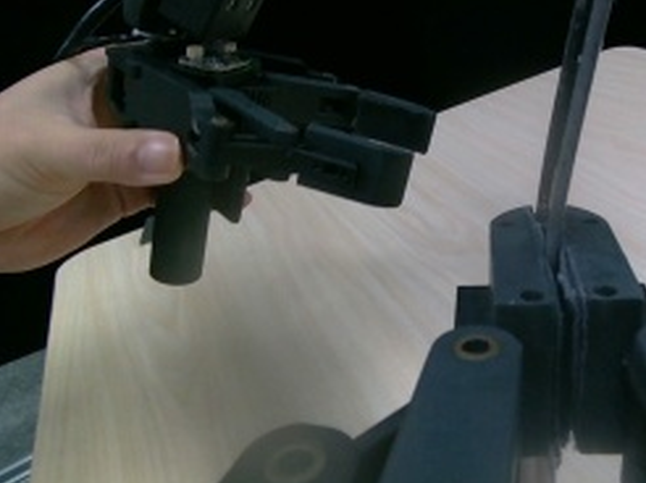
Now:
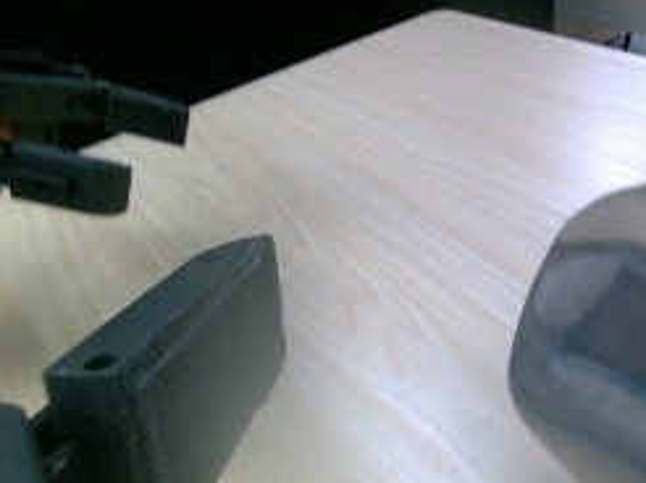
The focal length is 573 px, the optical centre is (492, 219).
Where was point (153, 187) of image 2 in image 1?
[360, 213]
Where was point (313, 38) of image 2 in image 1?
[471, 75]
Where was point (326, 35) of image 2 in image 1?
[483, 73]
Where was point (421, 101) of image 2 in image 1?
[621, 137]
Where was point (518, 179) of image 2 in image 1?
out of view
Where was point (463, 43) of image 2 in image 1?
out of view
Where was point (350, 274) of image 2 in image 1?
hidden
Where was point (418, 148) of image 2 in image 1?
[629, 186]
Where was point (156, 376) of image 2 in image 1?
on the gripper
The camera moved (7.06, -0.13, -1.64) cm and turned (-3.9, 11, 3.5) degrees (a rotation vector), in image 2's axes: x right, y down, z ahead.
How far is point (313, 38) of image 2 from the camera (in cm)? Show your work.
In image 1: (471, 75)
Lens distortion: small
Corrected for the turn = (471, 75) rotated by (3.9, -11, -3.5) degrees = (347, 33)
Shift in x = 347 - 313 = 34 px
Pixels from centre = 347 - 492 = -145 px
Depth = (focal length · move right - pixels from centre · move ahead) / shift = (573 · 7.06 - (-145) · (-1.64)) / 34 = (4045.38 - 237.8) / 34 = 3807.58 / 34 = 112.0 cm
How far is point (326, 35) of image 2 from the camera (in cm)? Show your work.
In image 1: (483, 73)
Lens distortion: small
Corrected for the turn = (483, 73) rotated by (3.9, -11, -3.5) degrees = (359, 31)
Shift in x = 359 - 326 = 33 px
Pixels from centre = 359 - 492 = -133 px
Depth = (focal length · move right - pixels from centre · move ahead) / shift = (573 · 7.06 - (-133) · (-1.64)) / 33 = (4045.38 - 218.12) / 33 = 3827.26 / 33 = 116.0 cm
